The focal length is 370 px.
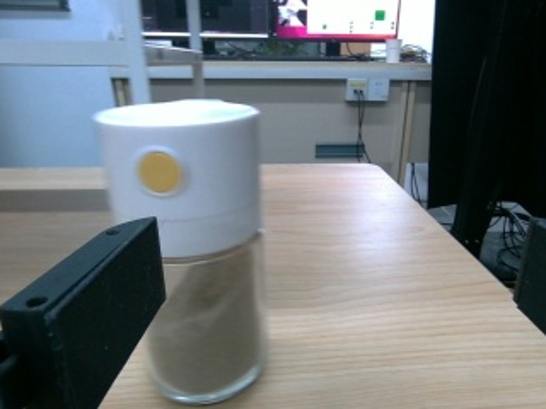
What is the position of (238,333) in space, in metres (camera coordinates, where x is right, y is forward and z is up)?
(-0.015, 0.158, -0.055)

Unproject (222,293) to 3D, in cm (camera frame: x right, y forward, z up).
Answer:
(-1.9, 14.7, -3.5)

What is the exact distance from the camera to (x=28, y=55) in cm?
25.5

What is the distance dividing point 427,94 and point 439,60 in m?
0.29

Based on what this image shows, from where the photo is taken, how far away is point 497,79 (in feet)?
3.69

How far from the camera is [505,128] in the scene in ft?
3.90

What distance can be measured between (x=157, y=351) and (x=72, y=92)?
1.66m

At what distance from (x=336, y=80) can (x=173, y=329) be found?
1.48 metres

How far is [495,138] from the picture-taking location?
119.8cm

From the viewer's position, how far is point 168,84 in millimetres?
1538

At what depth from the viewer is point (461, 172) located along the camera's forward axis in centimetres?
134.1

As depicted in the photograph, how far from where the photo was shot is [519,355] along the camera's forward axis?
18.4cm

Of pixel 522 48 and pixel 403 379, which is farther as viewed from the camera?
pixel 522 48

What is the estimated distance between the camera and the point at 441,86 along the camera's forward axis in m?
1.25

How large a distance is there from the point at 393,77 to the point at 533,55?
49.2cm

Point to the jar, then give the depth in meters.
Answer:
(193,256), 0.137 meters

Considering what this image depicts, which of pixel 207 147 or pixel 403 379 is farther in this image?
pixel 403 379

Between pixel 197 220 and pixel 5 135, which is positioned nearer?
pixel 197 220
